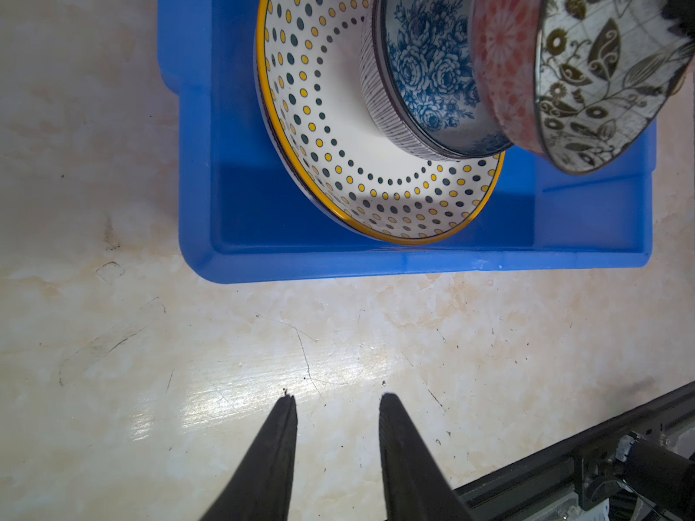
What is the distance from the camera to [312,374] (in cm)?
24.3

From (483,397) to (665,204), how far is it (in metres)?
0.443

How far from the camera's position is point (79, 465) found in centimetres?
18.0

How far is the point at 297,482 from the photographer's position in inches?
9.50

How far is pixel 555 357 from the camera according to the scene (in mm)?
375

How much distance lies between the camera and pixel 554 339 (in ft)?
1.222

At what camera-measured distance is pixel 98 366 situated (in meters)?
0.182

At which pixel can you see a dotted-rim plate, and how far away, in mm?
[364,180], 212 mm

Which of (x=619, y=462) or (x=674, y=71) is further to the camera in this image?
(x=619, y=462)

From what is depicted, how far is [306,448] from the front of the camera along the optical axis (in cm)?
24.4

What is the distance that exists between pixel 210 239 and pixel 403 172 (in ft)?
0.521

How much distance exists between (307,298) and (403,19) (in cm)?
18.0

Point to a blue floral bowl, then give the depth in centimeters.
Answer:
(433, 76), 13.8 centimeters

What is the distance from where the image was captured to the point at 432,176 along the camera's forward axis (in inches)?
9.55

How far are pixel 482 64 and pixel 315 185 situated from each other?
94mm

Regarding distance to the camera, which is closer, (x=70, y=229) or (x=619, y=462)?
(x=70, y=229)

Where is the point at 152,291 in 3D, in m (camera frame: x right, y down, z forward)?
(-0.133, 0.020, 0.192)

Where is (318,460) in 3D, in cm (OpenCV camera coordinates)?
(-2.5, 15.6, 24.8)

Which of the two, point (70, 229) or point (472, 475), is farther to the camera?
point (472, 475)
